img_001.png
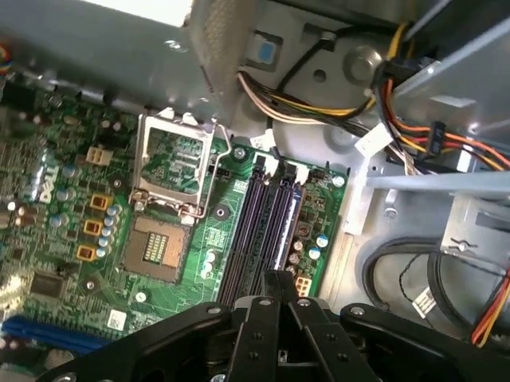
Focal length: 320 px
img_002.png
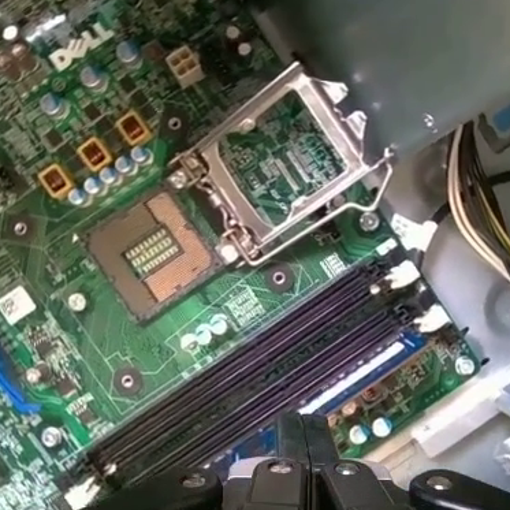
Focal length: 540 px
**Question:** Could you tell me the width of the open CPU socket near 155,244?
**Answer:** 4.0 centimetres.

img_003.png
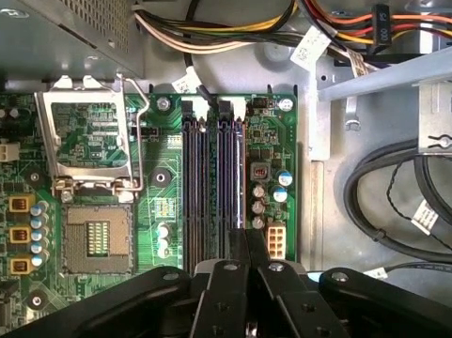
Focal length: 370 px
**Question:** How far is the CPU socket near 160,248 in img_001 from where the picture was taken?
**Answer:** 22.2 centimetres.

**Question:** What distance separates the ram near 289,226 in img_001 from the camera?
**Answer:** 20.9 centimetres.

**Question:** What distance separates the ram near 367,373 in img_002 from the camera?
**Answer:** 19.6 centimetres.

